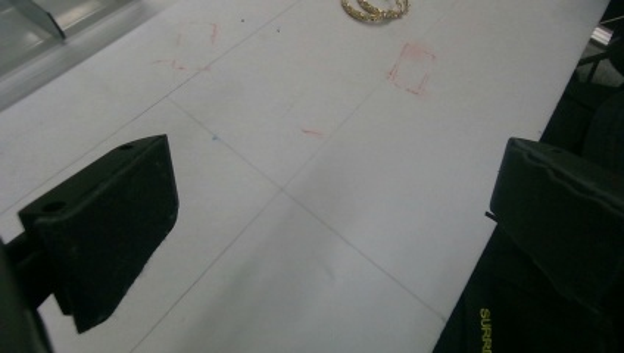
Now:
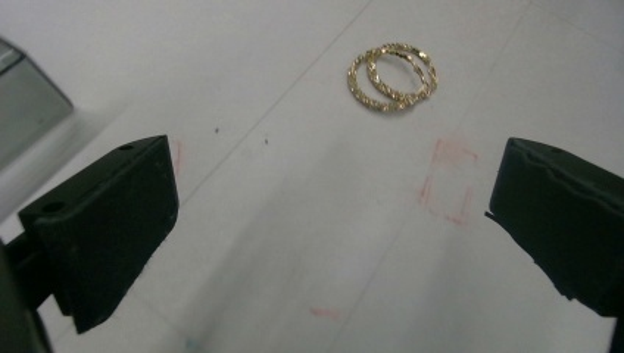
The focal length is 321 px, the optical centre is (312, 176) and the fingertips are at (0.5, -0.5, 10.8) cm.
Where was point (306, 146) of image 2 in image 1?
[307, 36]
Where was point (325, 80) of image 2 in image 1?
out of view
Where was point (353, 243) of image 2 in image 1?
[337, 96]
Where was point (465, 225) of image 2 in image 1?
[422, 96]
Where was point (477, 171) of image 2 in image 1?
[434, 65]
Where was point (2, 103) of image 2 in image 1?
out of view
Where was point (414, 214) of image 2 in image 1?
[383, 84]
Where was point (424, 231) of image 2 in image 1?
[390, 96]
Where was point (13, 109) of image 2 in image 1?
out of view
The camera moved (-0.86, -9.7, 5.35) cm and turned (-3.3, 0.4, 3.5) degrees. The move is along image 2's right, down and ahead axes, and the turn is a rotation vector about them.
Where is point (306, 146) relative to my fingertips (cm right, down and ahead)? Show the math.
In image 1: (307, 36)
Lens distortion: small
With the camera's turn undone = (307, 36) rotated by (3.3, -0.4, -3.5) degrees = (295, 14)
Disparity in y = 14 − 146 = -132 px
Pixels from centre = 14 − 176 = -162 px
Depth = (focal length × move down − pixels from centre × move ahead) / disparity = (321 × (-9.7) − (-162) × 5.35) / (-132) = (-3113.7 − (-866.7)) / (-132) = -2247 / (-132) = 17.0 cm
Right of the camera = (x − centre x) × depth / focal length = (306 − 312) × 17.0 / 321 = -0.3 cm
Down from the camera = (y − centre y) × depth / focal length = (146 − 176) × 17.0 / 321 = -1.6 cm
Offset = (right, down, depth) − fingertips = (-0.3, -1.6, 17.0) − (0.5, -0.5, 10.8) = (-0.8, -1.1, 6.2) cm
Between the fingers? no
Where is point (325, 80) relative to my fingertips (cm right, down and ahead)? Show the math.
In image 1: out of view, so can't triangulate
Depth by eye ≈ 18.6 cm
Right of the camera = (x − centre x) × depth / focal length = (325 − 312) × 18.6 / 321 = 0.8 cm
Down from the camera = (y − centre y) × depth / focal length = (80 − 176) × 18.6 / 321 = -5.6 cm
Offset = (right, down, depth) − fingertips = (0.8, -5.6, 18.6) − (0.5, -0.5, 10.8) = (0.3, -5.1, 7.8) cm
Between the fingers? no
